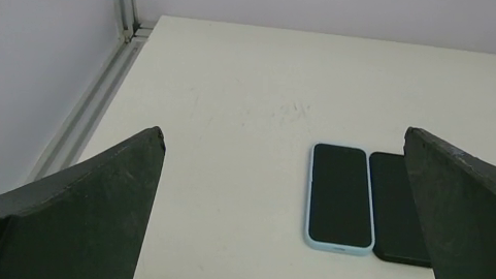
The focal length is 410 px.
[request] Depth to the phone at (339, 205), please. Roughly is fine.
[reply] 47 centimetres
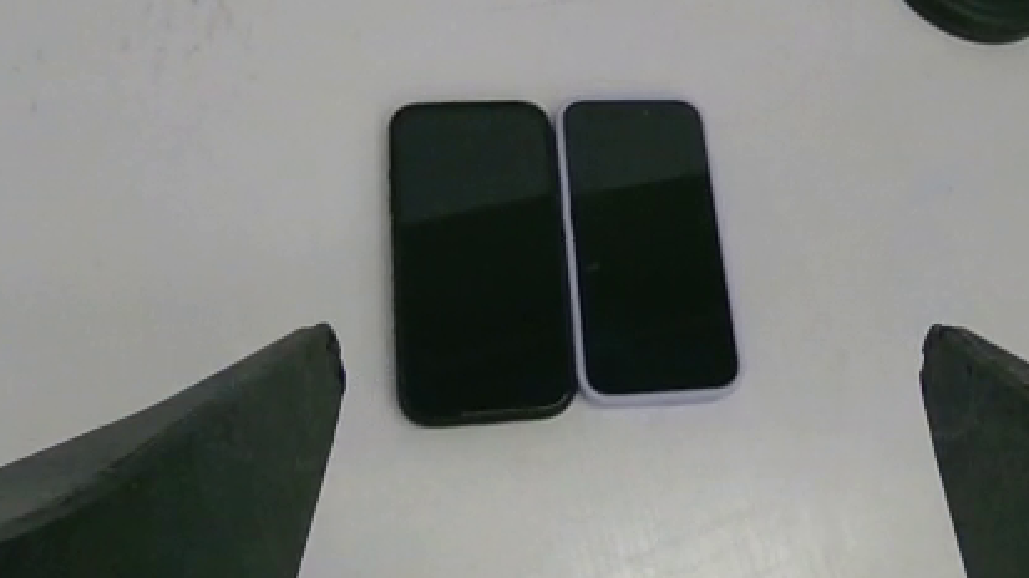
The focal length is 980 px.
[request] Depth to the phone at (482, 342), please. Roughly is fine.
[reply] 42 centimetres
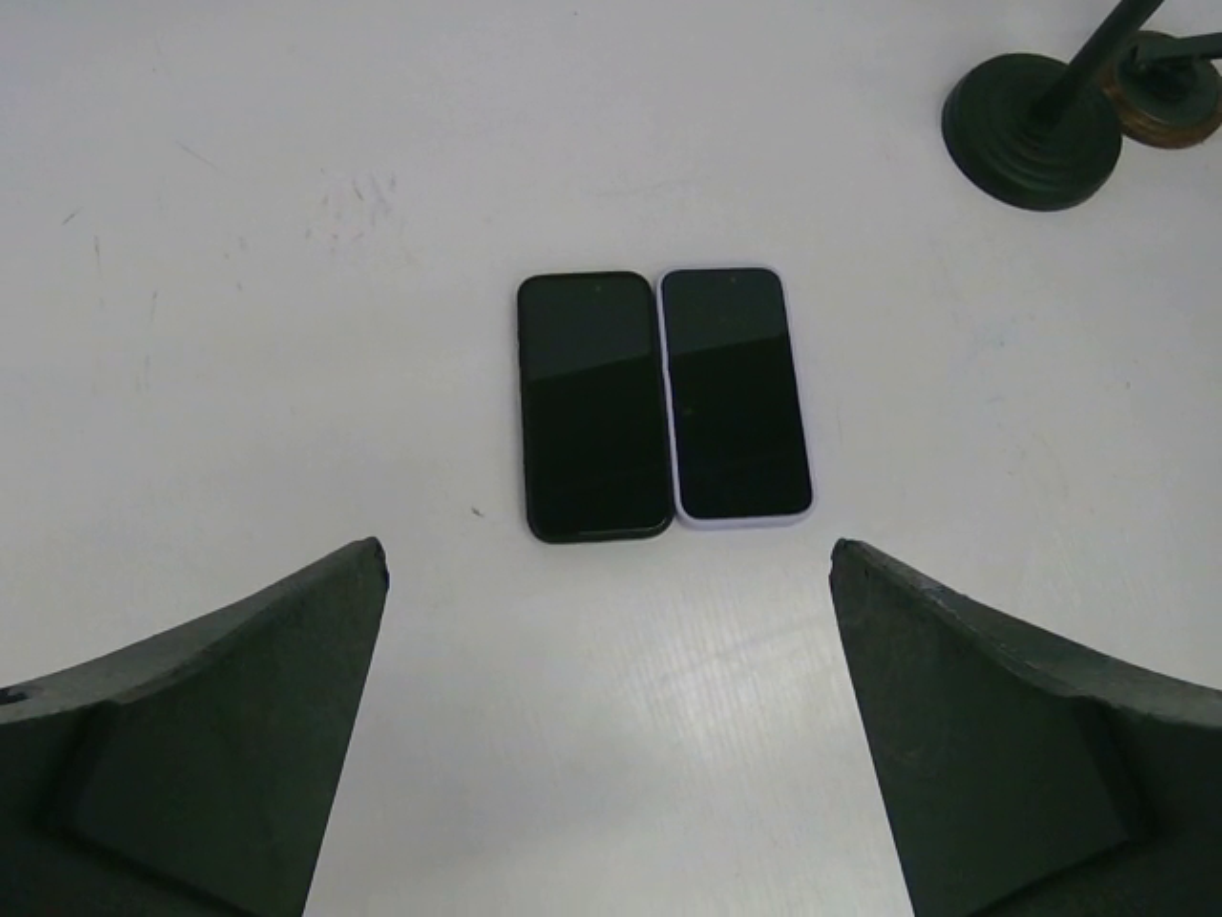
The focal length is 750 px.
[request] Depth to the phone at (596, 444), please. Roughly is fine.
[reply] 39 centimetres
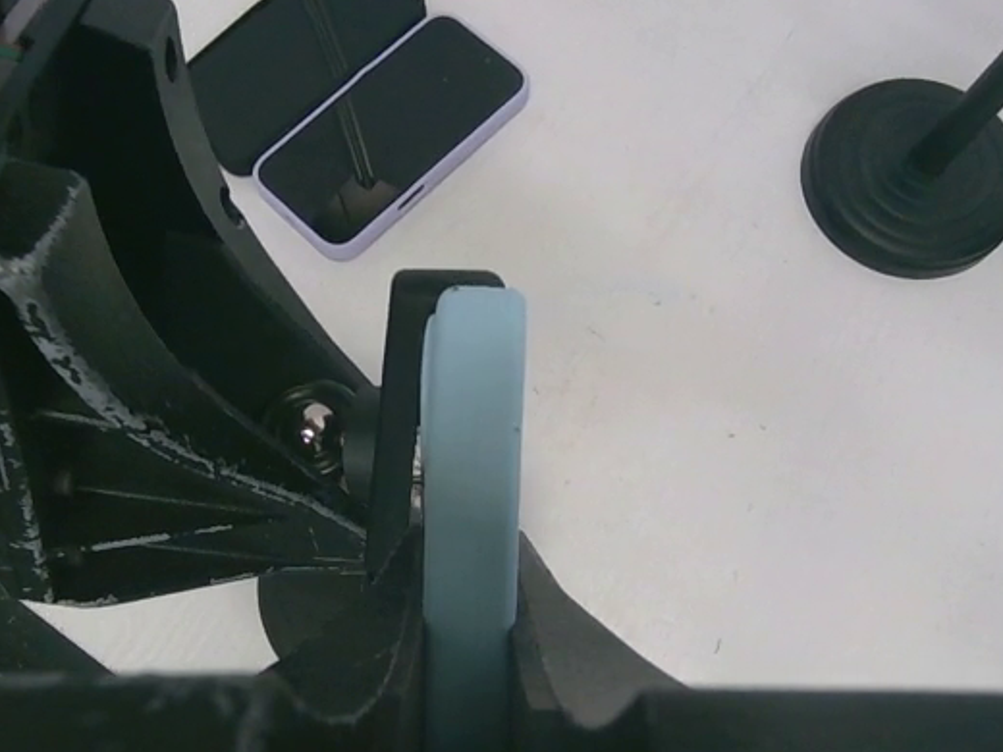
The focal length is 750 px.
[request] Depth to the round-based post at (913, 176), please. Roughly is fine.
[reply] 38 centimetres
